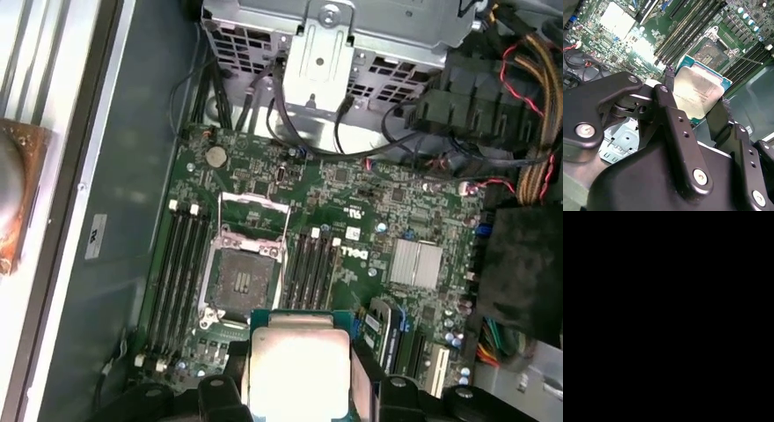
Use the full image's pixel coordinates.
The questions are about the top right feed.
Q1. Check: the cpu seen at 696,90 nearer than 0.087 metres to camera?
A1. No

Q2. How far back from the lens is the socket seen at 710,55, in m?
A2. 0.31 metres

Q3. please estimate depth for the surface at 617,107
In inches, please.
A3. 4 inches

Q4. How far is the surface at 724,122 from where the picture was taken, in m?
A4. 0.13 metres

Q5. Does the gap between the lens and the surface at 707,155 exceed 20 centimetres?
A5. No

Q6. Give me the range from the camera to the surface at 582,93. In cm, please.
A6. 8 centimetres

